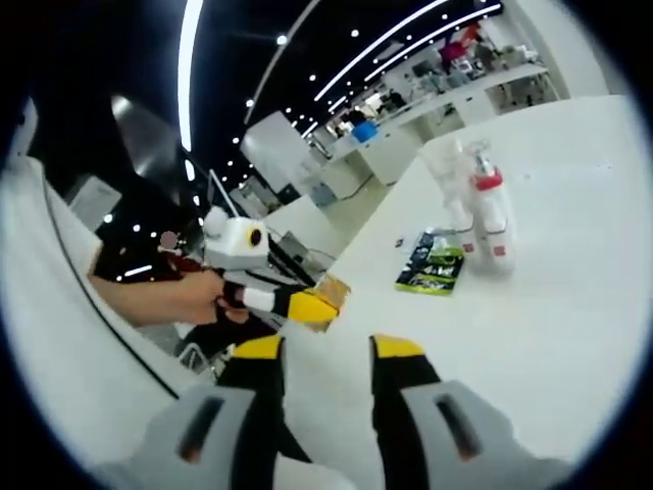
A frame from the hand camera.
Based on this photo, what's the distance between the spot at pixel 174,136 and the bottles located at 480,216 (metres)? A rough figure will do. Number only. 0.62
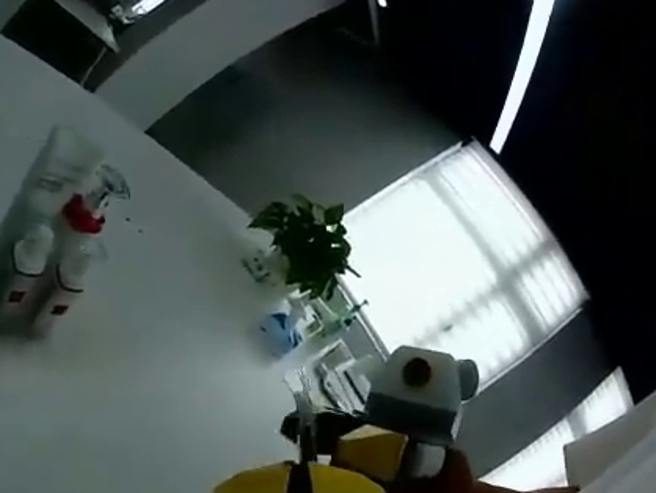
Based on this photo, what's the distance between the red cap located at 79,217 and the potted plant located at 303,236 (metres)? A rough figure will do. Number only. 0.88
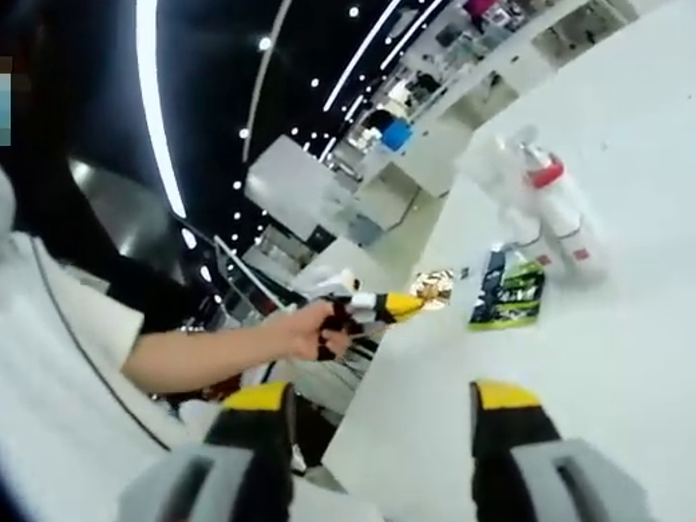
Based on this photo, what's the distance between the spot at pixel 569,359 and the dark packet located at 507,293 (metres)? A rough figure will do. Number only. 0.14
